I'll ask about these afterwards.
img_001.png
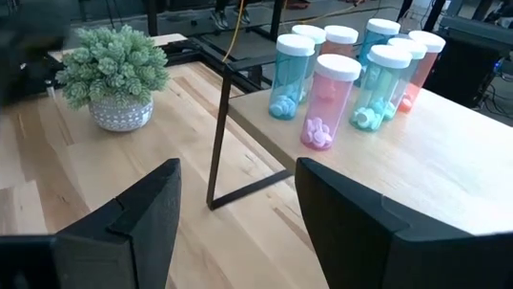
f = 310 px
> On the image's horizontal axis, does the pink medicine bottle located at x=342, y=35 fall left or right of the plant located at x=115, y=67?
right
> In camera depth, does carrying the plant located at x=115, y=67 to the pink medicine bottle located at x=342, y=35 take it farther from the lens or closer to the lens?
closer
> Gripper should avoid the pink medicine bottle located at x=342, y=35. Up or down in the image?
down
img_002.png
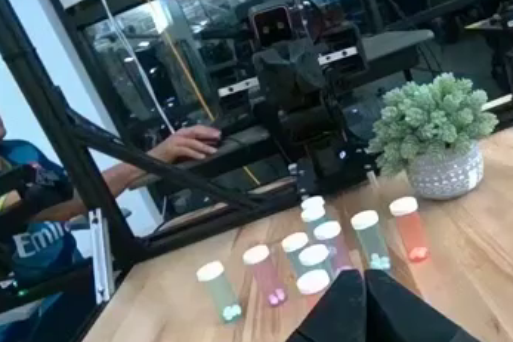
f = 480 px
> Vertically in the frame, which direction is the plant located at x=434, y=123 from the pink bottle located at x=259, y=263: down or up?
up
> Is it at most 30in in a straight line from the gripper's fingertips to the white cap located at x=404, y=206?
Yes
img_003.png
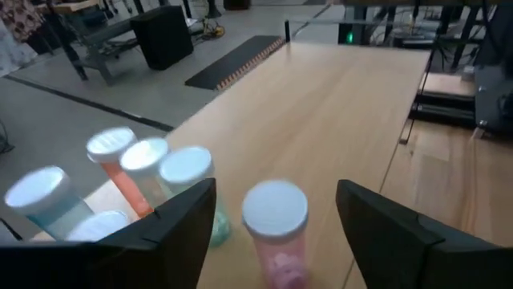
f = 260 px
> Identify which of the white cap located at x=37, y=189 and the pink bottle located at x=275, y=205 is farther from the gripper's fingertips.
white cap
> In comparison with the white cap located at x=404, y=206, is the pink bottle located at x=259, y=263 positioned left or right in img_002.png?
left
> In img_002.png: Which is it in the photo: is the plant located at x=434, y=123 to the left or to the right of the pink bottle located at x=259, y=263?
right
